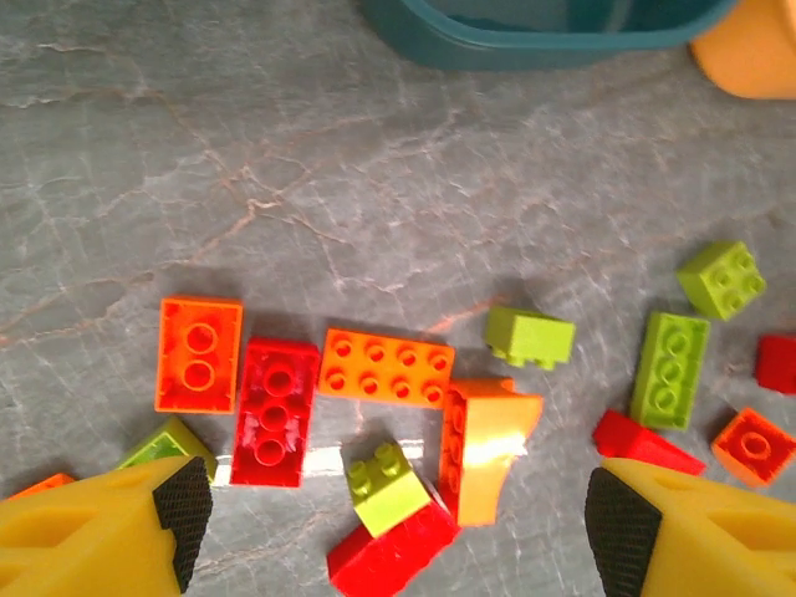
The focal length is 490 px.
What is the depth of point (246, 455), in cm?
21.9
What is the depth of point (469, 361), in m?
0.256
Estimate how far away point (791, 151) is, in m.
0.285
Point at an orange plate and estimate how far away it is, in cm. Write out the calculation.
Location: (366, 366)
Edges: (381, 400), (391, 338)
Size in the image = sqrt((391 - 381)^2 + (400 - 338)^2) = 63 px
True size: about 3.1 cm
Distance = focal length * true size / size in the image = 490 * 3.1 / 63 = 24.1 cm
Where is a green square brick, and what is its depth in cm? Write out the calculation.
Location: (520, 336)
Edges: (486, 332), (571, 347)
Size in the image = sqrt((571 - 486)^2 + (347 - 332)^2) = 86 px
True size: about 4.1 cm
Distance = focal length * true size / size in the image = 490 * 4.1 / 86 = 23.4 cm
